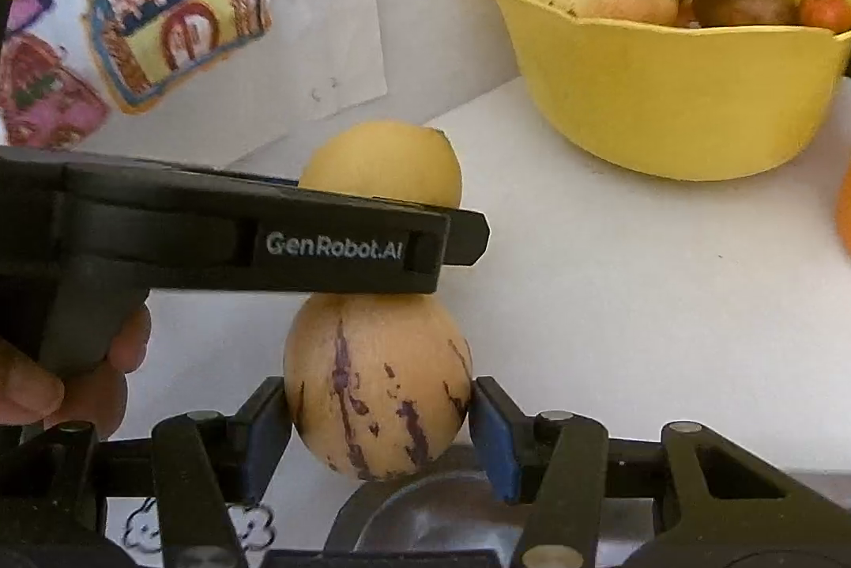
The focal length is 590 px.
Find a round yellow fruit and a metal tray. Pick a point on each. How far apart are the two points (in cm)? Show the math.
Round yellow fruit: at (375, 369), depth ≈ 11.8 cm
Metal tray: at (442, 508), depth ≈ 16.2 cm
Offset in the image plane ≈ 5.5 cm
Depth offset = 16.2 - 11.8 = 4.4 cm
Distance = sqrt(offset in the image plane^2 + depth offset^2) = sqrt(5.5^2 + 4.4^2) = 7.0 cm
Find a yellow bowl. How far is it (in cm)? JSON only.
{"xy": [696, 104], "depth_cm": 20.2}
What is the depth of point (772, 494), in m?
0.064
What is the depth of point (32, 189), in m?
0.099
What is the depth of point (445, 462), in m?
0.167
